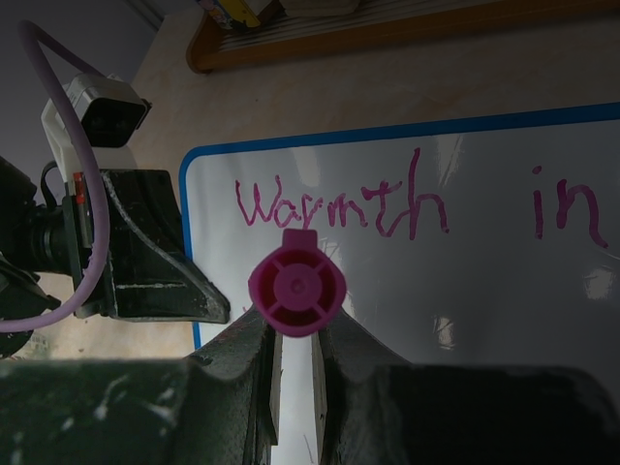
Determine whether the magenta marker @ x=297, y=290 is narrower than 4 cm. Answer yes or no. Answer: Yes.
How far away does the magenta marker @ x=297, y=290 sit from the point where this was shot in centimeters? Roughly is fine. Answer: 7 cm, roughly.
